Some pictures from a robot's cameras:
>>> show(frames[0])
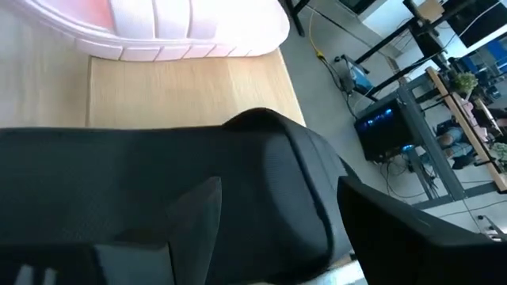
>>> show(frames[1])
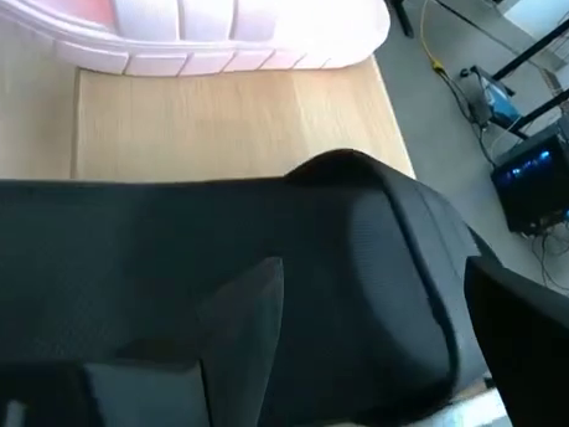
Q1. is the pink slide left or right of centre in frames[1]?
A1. left

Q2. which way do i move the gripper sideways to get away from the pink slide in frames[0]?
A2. right

